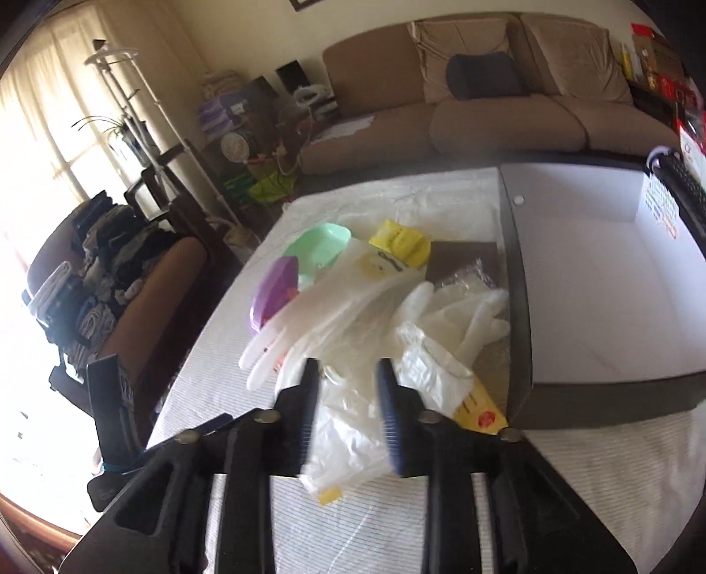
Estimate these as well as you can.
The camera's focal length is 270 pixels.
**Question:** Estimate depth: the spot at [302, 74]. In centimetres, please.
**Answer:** 130.3 centimeters

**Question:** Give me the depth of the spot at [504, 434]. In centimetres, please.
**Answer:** 6.7 centimeters

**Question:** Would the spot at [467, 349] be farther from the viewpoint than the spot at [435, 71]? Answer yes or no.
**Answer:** no

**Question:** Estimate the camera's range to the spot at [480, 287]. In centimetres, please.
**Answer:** 28.2 centimeters

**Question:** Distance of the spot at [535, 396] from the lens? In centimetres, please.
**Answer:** 13.9 centimeters

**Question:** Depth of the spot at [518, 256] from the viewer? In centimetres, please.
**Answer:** 21.6 centimeters

